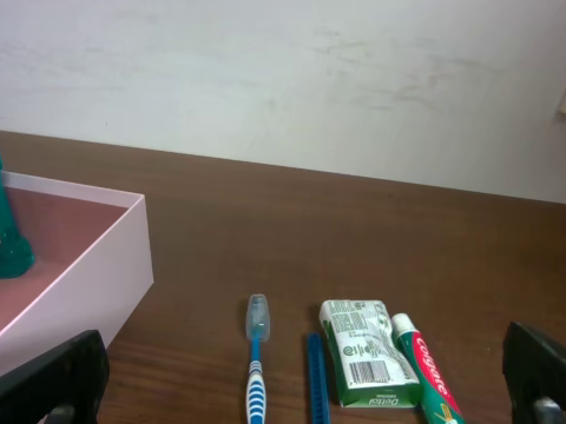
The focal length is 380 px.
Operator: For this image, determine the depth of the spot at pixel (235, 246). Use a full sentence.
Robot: From where the picture was taken, the spot at pixel (235, 246) is about 42.1 cm away.
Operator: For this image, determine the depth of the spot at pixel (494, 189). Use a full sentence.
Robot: From where the picture was taken, the spot at pixel (494, 189) is about 60.5 cm away.
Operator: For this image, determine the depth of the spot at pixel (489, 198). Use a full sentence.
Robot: From where the picture was taken, the spot at pixel (489, 198) is about 59.4 cm away.
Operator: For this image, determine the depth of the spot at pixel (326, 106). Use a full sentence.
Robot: From where the picture was taken, the spot at pixel (326, 106) is about 57.0 cm away.
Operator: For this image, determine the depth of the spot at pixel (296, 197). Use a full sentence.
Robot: From where the picture was taken, the spot at pixel (296, 197) is about 53.7 cm away.
